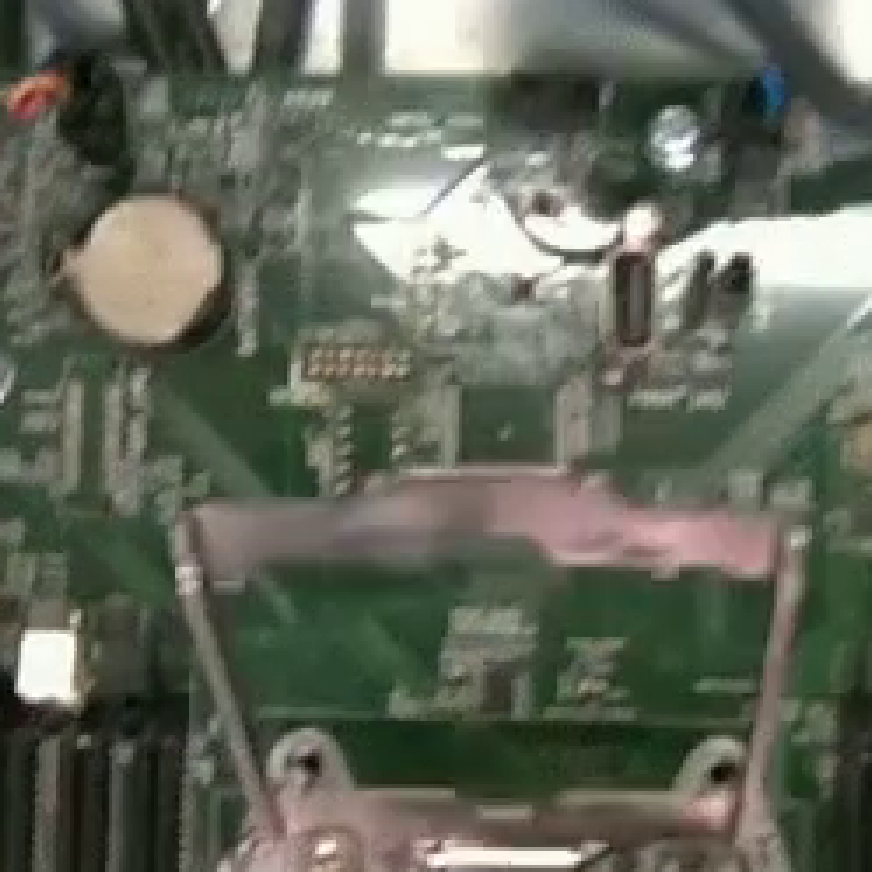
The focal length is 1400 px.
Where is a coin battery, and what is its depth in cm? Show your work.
Pixel: (145, 267)
Edge pixels: (96, 215), (212, 331)
Apparent size = sqrt((212 - 96)^2 + (331 - 215)^2) = 164 px
Actual size: about 2.2 cm
Distance from the camera = focal length * actual size / apparent size = 1400 * 2.2 / 164 = 18.8 cm
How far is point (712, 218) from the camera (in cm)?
19.2
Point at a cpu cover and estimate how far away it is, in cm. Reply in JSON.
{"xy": [492, 513], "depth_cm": 18.8}
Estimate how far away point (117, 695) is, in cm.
17.8
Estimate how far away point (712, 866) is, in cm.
18.4
